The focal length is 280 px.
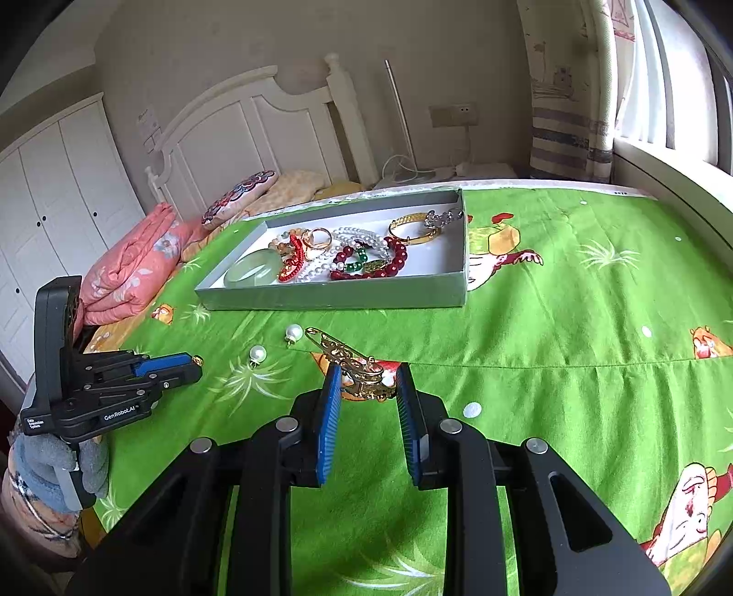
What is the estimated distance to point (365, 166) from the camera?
3.405ft

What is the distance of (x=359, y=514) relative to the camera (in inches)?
4.41

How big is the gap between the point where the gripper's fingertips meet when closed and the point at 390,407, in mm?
39

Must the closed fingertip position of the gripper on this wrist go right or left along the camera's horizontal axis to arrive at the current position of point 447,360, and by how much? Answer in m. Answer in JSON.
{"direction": "right", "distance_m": 0.049}

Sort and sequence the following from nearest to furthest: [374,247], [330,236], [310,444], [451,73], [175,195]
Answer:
[310,444], [374,247], [330,236], [451,73], [175,195]

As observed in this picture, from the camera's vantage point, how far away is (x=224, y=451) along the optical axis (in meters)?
0.07

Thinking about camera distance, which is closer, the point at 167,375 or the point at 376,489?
the point at 376,489

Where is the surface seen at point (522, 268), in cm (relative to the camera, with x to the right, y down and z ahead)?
(12.9, -2.9, 21.2)

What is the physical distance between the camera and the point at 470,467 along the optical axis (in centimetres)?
5.8

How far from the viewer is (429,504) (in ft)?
0.35

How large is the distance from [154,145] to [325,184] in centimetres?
135.5

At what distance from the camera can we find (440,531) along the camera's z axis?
95mm

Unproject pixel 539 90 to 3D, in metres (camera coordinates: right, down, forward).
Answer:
(0.454, -0.564, 0.483)

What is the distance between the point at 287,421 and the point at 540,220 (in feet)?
1.03

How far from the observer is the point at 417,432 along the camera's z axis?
7.6 cm

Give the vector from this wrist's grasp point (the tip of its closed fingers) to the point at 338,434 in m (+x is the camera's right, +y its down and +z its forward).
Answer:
(-0.019, 0.040, 0.024)

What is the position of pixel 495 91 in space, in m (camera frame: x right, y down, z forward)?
(0.451, -0.757, 0.720)

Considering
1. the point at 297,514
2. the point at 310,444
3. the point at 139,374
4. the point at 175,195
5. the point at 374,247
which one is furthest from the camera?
the point at 175,195

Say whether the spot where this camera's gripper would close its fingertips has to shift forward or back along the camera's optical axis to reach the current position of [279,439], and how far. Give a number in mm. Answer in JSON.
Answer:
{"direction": "back", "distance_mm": 59}

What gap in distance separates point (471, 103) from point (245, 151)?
3.354 ft

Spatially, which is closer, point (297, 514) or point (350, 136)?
point (297, 514)

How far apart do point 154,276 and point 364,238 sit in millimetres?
1047

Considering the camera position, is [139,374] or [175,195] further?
[175,195]

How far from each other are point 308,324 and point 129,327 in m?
1.01

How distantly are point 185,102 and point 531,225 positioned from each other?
1.73 metres

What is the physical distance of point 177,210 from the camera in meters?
1.52

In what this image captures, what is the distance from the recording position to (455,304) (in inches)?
7.94
